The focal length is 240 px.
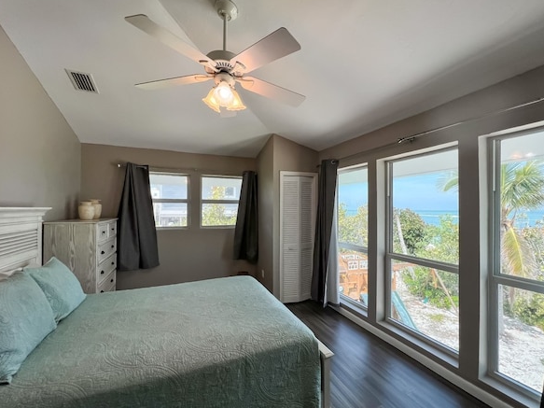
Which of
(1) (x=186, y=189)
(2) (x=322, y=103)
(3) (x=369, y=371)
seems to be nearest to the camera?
(3) (x=369, y=371)

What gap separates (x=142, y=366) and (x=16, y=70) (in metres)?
2.58

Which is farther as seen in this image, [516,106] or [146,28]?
[516,106]

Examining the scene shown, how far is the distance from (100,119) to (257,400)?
347 cm

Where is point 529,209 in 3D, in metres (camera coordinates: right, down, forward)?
(1.85, 0.04, 1.65)

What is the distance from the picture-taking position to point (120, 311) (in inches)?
67.0

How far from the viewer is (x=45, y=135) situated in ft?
8.36

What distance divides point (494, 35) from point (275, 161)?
2.52 metres

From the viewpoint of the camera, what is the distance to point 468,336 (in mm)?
1816

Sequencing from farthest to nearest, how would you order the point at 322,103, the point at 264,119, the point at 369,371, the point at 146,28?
the point at 264,119, the point at 322,103, the point at 369,371, the point at 146,28

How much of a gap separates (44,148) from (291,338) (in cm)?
298

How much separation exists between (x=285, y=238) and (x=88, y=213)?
248 centimetres

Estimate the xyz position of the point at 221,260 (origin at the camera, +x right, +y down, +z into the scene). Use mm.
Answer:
(-857, 981, 4180)

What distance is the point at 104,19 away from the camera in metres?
1.89

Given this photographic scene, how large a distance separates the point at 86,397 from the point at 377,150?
9.64ft

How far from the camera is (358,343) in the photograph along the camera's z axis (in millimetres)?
2512

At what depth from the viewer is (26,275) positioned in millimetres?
1481

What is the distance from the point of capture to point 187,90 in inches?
107

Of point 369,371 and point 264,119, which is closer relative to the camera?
point 369,371

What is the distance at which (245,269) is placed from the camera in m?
4.30

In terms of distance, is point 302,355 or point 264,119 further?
point 264,119

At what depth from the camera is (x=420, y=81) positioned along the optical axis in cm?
185

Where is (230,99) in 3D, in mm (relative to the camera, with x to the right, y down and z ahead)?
(-258, -666, 1555)
